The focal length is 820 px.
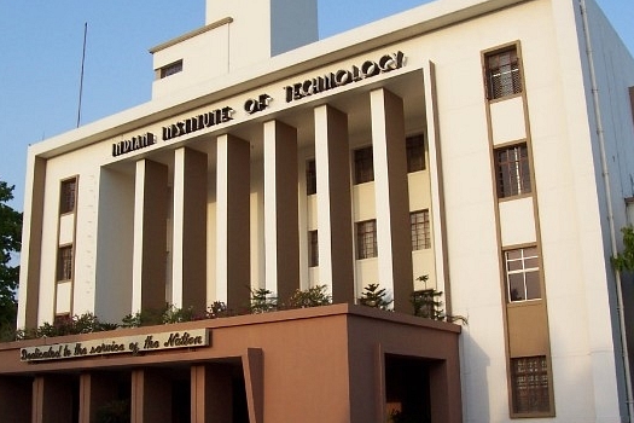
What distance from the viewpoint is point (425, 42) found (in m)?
25.5

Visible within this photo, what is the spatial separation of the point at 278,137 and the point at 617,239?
39.7 feet

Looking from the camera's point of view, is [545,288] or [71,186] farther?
[71,186]

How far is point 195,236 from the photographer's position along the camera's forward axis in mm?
30967

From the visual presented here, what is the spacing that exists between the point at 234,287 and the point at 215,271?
407 cm

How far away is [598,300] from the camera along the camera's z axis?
20683mm

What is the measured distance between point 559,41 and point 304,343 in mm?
10850

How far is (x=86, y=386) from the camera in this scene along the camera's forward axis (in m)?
25.7

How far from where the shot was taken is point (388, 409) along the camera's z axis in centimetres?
2546

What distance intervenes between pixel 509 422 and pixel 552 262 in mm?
4416

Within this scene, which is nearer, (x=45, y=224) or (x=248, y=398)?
(x=248, y=398)

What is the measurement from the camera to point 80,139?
34.2 metres

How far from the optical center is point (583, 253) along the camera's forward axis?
21.2 metres

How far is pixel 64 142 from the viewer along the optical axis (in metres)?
34.9

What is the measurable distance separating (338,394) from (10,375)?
48.1 feet

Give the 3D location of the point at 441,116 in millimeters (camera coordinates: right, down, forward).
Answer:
(3761, -2867, 24850)

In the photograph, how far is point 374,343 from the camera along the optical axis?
20.1 m

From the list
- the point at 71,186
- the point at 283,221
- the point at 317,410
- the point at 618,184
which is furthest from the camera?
the point at 71,186

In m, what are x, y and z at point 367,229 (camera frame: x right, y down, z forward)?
(1.82, 0.63, 29.41)

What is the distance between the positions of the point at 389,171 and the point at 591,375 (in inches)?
340

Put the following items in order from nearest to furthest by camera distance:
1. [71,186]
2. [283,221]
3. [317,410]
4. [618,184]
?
[317,410] < [618,184] < [283,221] < [71,186]

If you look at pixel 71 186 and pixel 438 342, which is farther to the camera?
pixel 71 186

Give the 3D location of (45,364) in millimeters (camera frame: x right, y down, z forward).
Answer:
(-8766, 4928, 26149)
